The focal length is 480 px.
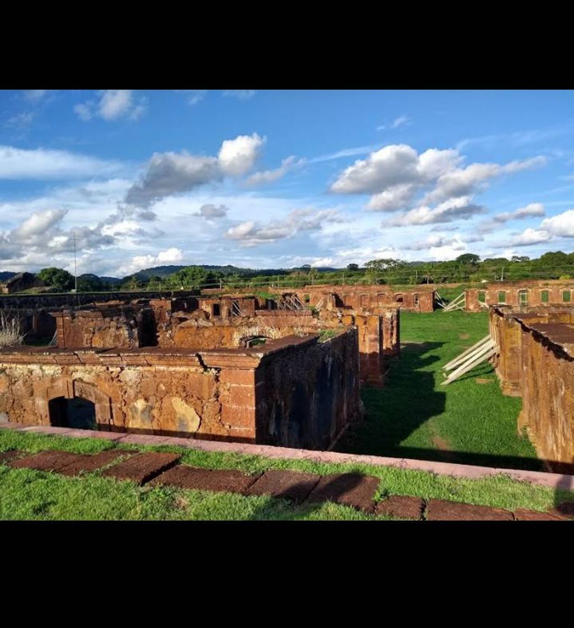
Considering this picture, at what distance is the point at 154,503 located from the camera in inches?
145

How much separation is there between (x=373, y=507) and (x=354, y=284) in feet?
134

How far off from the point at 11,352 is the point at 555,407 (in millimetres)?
8124

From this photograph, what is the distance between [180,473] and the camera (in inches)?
170

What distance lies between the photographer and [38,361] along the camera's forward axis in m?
7.24

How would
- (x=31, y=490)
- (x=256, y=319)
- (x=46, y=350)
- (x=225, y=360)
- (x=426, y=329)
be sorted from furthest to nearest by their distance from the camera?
1. (x=426, y=329)
2. (x=256, y=319)
3. (x=46, y=350)
4. (x=225, y=360)
5. (x=31, y=490)

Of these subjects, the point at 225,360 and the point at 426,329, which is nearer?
the point at 225,360

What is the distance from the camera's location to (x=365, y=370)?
46.7 ft

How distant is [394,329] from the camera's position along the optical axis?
18156 mm

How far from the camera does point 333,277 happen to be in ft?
159

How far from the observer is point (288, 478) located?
4145 millimetres

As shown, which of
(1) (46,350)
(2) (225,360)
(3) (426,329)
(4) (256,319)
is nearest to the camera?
(2) (225,360)

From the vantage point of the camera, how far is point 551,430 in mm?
7094

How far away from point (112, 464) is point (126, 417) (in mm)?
2308

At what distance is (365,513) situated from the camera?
3.42m

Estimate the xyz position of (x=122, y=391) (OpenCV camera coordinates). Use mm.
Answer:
(-2333, 1091, 6777)

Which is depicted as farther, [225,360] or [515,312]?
[515,312]

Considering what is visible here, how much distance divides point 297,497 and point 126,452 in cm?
208

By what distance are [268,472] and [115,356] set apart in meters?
3.41

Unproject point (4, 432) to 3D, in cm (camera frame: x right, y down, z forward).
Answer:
(-340, 142, 575)

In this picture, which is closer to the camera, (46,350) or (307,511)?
(307,511)

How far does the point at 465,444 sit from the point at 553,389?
8.11 ft

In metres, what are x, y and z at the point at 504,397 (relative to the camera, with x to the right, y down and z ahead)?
(5.54, 2.11, 12.16)
